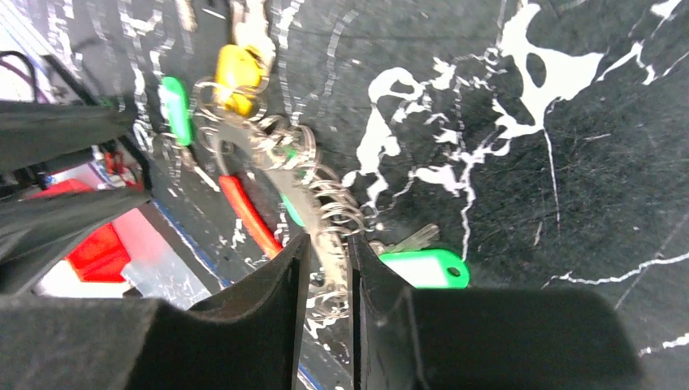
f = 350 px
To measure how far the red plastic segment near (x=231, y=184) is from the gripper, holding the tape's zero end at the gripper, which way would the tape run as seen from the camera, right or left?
Left
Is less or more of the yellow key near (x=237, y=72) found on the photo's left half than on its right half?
More
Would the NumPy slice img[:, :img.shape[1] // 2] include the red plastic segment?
Yes
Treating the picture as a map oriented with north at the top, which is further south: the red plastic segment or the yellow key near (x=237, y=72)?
The red plastic segment
